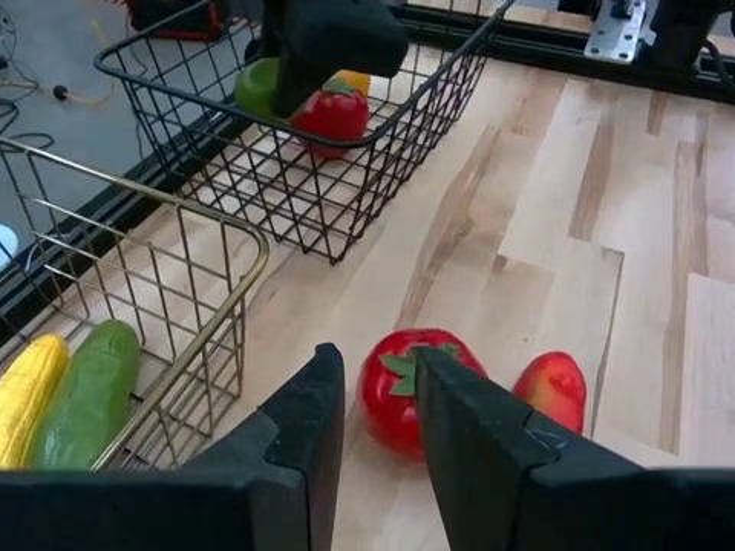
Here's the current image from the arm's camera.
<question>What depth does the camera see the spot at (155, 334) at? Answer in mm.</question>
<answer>The camera is 325 millimeters from the spot at (155, 334).</answer>
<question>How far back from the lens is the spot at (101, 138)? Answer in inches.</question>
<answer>Depth: 80.4 inches.</answer>
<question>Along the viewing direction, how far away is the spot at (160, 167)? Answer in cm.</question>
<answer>Maybe 41.6 centimeters.</answer>
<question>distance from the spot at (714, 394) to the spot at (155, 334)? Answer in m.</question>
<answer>Around 0.354 meters.</answer>
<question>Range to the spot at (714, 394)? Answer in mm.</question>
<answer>It's roughly 310 millimeters from the lens.</answer>
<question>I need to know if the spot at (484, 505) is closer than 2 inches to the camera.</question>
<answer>No.</answer>
